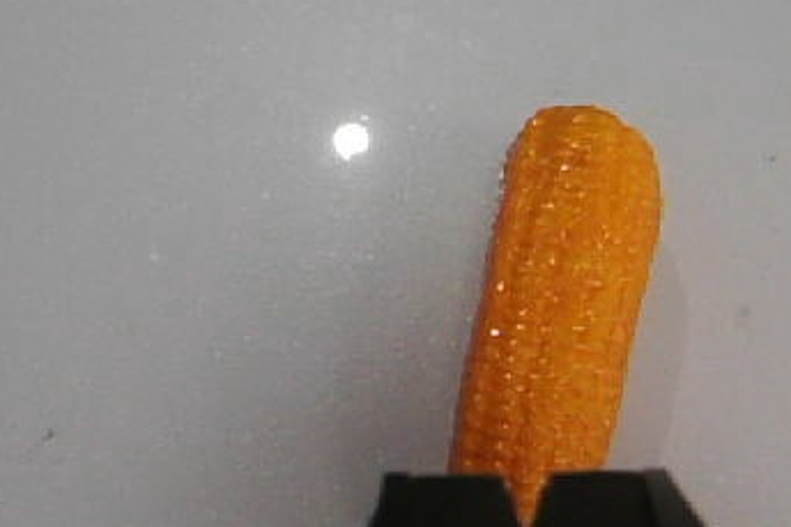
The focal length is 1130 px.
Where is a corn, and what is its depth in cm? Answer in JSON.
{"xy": [576, 233], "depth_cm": 29.2}
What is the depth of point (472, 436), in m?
0.275
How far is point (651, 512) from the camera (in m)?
0.107
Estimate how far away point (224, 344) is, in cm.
33.0
